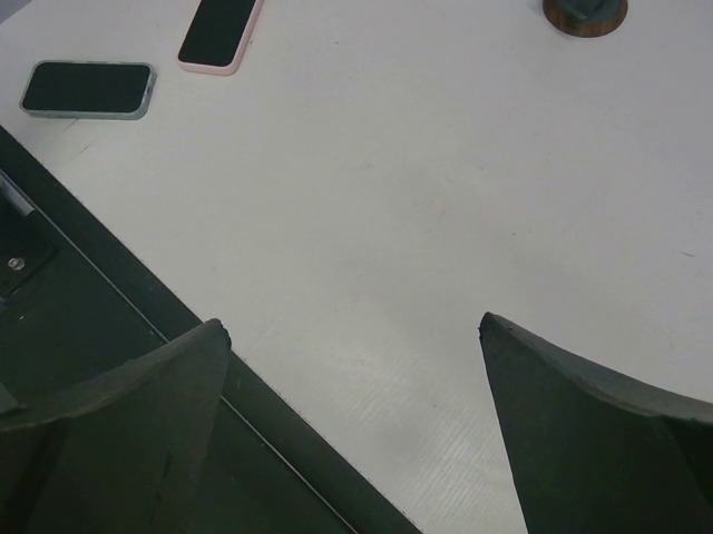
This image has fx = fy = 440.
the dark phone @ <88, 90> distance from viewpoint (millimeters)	501
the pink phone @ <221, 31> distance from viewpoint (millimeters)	517
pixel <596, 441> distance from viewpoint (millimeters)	77
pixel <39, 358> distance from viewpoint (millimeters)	408
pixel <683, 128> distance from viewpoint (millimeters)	447
